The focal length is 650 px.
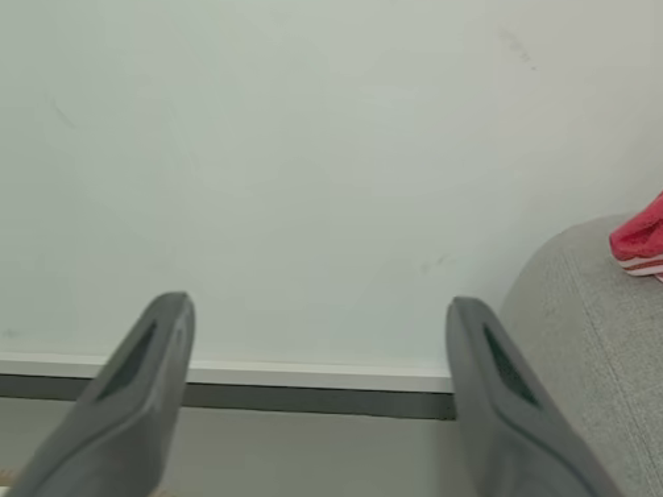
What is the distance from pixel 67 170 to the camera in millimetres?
663

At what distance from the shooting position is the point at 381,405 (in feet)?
2.49

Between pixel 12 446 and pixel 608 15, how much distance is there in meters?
0.77

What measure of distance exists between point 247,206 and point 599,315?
1.250 feet

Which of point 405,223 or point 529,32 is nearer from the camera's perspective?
point 529,32

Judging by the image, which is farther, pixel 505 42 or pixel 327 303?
pixel 327 303

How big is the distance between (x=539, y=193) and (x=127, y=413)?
1.946 ft

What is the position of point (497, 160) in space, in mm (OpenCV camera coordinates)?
(155, -84, 614)

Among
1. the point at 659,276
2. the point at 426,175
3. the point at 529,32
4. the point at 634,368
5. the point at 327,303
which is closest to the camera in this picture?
the point at 634,368

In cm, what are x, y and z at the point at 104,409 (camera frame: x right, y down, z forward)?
(-3.0, 2.1, 8.3)

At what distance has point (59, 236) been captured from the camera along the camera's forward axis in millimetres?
701

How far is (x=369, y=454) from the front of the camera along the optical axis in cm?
72.3

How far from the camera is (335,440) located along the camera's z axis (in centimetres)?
73.9

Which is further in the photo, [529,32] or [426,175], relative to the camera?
[426,175]

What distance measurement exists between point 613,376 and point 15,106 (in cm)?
58.8

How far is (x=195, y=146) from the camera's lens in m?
0.64

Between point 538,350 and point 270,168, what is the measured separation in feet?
1.08

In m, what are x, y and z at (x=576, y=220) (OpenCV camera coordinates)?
(0.238, -0.027, 0.633)

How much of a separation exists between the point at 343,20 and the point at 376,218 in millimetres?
192

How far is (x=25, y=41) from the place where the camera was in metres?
0.60

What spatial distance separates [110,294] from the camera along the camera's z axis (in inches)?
28.78

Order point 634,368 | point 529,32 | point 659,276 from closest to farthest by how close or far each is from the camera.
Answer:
point 634,368
point 659,276
point 529,32

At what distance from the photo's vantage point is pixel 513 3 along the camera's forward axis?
549mm
